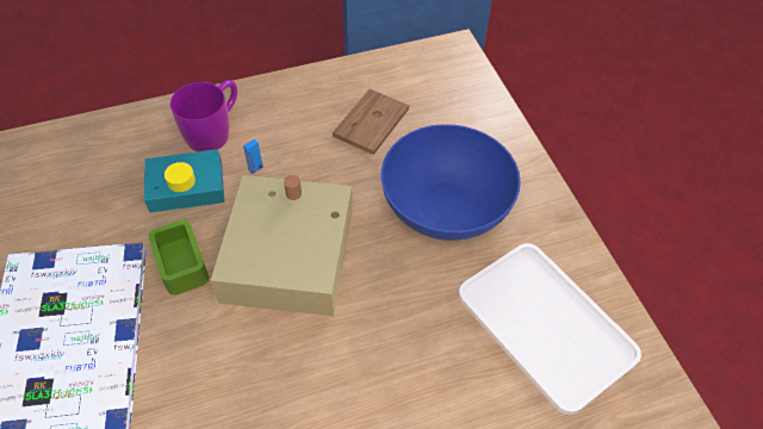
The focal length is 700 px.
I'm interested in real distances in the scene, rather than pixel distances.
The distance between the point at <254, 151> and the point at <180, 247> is 16.1 cm.
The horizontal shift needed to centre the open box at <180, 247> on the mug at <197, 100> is 21.8 cm.
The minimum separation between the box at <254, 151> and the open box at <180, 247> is 12.4 cm.
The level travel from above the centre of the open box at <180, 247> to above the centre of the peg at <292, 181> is 15.9 cm.
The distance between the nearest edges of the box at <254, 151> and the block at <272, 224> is 4.5 cm.
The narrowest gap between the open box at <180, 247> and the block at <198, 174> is 4.6 cm.
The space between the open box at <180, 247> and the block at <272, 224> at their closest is 2.0 cm.
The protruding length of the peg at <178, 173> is 1.7 cm.
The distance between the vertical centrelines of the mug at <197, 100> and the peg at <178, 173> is 10.6 cm.
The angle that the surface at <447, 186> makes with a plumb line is 88°.
